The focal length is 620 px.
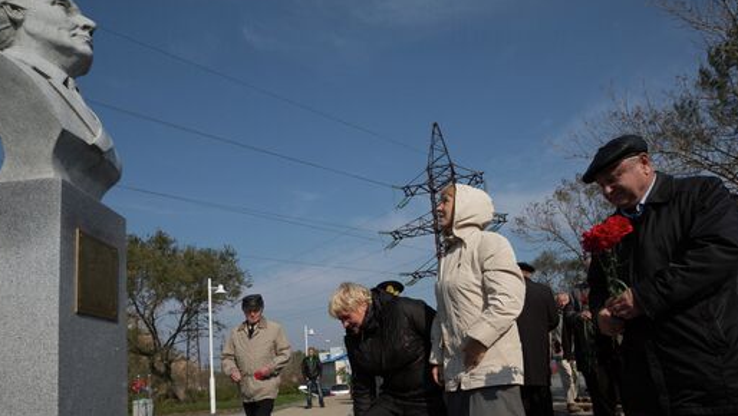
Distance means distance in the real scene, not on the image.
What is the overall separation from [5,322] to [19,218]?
1.92 feet

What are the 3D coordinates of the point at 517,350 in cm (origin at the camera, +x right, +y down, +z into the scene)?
(82, 79, 342)

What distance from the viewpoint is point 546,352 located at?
19.9 feet

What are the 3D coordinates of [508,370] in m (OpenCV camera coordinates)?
(0.75, 0.87, 3.31)

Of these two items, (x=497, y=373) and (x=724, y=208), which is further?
(x=497, y=373)

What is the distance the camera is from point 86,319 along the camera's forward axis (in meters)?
3.68

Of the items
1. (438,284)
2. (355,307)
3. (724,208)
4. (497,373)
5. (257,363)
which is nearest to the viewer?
(724,208)

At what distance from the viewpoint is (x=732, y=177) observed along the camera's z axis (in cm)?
1190

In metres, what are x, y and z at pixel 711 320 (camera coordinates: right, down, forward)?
(1.34, 0.44, 2.45)

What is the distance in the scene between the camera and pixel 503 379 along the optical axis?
3.29m

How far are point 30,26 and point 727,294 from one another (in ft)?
14.6

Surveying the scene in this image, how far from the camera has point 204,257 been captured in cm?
4082

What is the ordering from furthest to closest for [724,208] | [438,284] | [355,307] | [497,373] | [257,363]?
[257,363] → [355,307] → [438,284] → [497,373] → [724,208]

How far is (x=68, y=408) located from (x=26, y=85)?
1970 millimetres

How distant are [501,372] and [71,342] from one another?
239 centimetres

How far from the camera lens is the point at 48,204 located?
11.5 feet

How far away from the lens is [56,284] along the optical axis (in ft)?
11.1

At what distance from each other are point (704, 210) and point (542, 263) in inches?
1519

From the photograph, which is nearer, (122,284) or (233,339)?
(122,284)

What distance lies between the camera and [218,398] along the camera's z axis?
39.4 metres

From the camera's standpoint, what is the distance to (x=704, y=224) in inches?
99.9

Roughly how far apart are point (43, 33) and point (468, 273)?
3.33m

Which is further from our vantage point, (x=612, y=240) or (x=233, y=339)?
(x=233, y=339)
